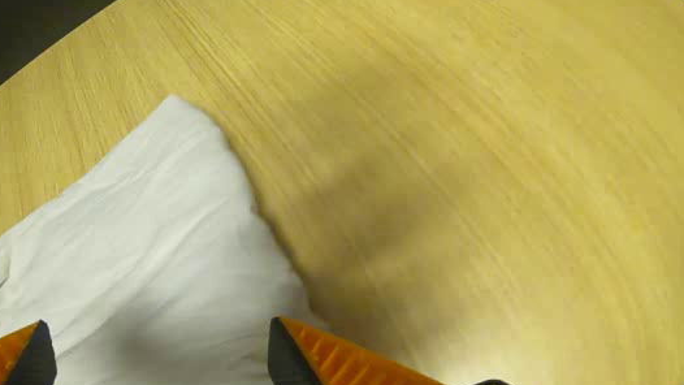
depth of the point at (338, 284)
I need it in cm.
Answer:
24.8 cm
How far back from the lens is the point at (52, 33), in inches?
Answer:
14.6 in
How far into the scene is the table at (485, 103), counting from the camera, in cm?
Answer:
27.8 cm
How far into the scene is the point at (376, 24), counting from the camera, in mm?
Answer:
318 mm
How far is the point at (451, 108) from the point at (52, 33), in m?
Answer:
0.446 m
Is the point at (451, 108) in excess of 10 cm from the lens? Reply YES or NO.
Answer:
YES
